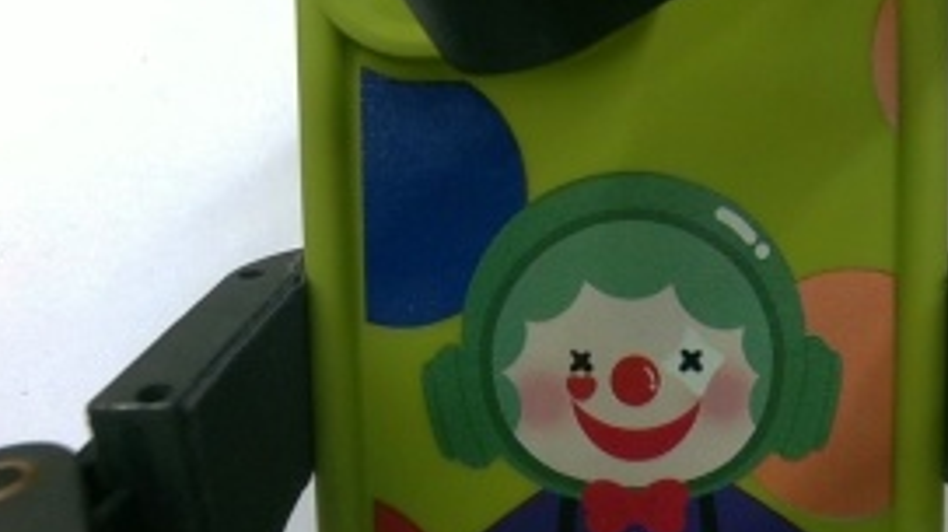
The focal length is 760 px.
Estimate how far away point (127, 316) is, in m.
0.209
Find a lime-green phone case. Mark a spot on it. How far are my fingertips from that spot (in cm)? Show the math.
Where the fingertips would meet: pixel (621, 289), depth ≈ 11.4 cm
Lime-green phone case: pixel (638, 169), depth ≈ 8.1 cm
Ahead = object depth - fingertip depth = 8.1 - 11.4 = -3.3 cm
Right of the fingertips ≈ -0.1 cm
Down from the fingertips ≈ -1.5 cm
Straight-line distance = sqrt(ahead^2 + right^2 + down^2) = sqrt((-3.3)^2 + (-0.1)^2 + (-1.5)^2) = 3.6 cm
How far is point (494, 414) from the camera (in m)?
0.081
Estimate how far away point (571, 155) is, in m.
0.080
